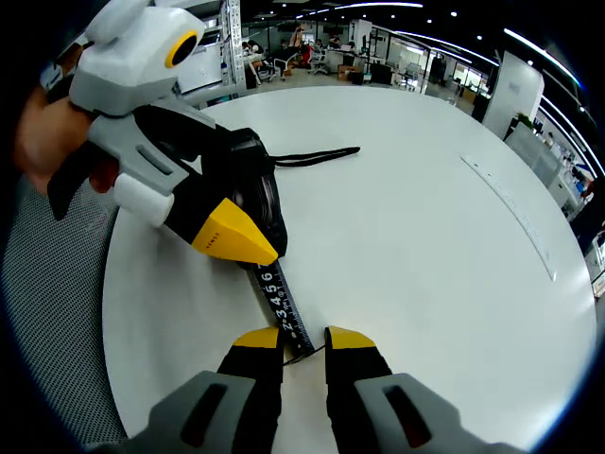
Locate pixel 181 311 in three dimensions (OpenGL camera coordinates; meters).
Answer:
(-0.097, -0.061, -0.127)

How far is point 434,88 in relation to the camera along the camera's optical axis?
3144 millimetres

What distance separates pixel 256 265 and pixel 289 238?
0.04m

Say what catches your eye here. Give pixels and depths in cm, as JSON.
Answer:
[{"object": "case", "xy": [253, 194], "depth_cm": 11.0}]

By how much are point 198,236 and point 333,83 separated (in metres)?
4.01

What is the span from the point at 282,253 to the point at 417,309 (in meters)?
0.11

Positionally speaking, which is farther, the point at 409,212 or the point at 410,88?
the point at 410,88

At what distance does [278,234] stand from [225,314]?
2.78 inches

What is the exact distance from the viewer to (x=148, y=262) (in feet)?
0.49

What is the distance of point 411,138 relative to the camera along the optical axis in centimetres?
28.7

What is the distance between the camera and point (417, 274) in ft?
0.48

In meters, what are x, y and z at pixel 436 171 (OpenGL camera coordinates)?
(0.189, 0.089, -0.232)

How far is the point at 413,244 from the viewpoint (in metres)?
0.16

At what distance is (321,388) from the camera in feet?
0.33

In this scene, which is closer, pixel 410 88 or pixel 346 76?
pixel 346 76

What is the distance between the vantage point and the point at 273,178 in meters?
0.12

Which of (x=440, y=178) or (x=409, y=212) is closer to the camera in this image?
(x=409, y=212)

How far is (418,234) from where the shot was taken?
16.9cm
